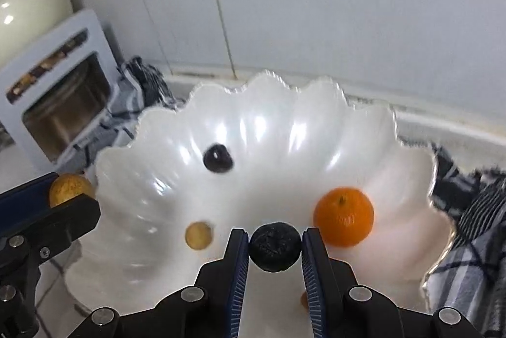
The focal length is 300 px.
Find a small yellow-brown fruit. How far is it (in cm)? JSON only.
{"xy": [198, 235], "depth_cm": 23.0}
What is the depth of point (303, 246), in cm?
11.3
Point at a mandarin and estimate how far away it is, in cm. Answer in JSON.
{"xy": [344, 217], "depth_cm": 20.9}
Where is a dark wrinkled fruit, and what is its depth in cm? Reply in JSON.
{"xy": [274, 251], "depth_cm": 11.3}
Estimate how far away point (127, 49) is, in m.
0.38
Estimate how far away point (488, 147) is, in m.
0.24
